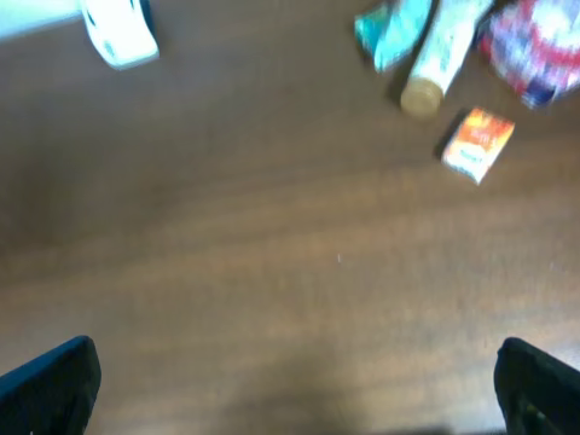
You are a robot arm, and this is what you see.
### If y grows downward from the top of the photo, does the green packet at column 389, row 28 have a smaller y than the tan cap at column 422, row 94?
Yes

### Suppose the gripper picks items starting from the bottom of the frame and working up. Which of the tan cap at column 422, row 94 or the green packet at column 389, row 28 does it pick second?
The green packet

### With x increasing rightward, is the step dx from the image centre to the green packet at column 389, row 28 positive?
Yes

